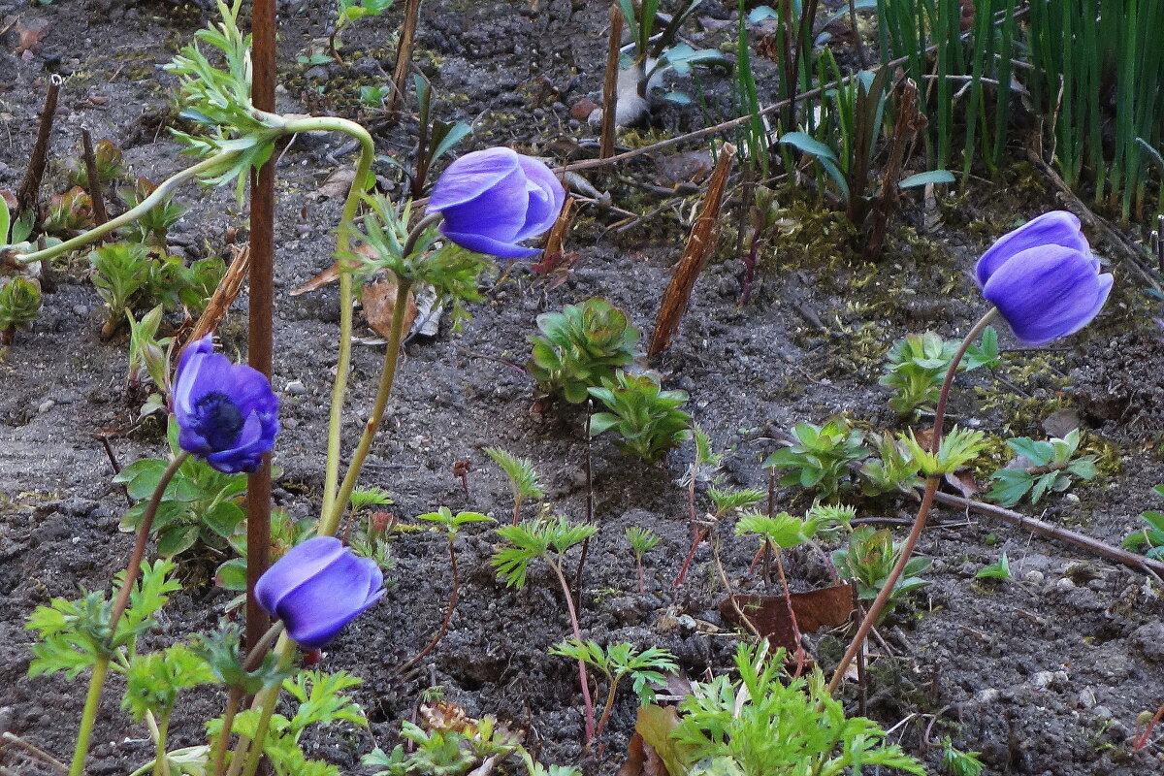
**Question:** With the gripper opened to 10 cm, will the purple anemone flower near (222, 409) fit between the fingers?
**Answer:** Yes

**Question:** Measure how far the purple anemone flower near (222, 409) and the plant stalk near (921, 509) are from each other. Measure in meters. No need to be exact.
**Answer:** The 3D distance between the purple anemone flower near (222, 409) and the plant stalk near (921, 509) comes to 0.26 m.

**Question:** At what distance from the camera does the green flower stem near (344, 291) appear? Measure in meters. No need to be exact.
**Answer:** From the lens, the green flower stem near (344, 291) is about 0.60 m away.

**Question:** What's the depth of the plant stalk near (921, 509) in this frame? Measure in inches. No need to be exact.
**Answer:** The distance between the lens and the plant stalk near (921, 509) is 24 in.

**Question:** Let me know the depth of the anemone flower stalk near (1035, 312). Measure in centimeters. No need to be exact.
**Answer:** The anemone flower stalk near (1035, 312) lies at roughly 60 cm from the camera.

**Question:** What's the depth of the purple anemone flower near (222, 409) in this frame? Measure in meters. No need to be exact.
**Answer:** From the lens, the purple anemone flower near (222, 409) is about 0.54 m away.

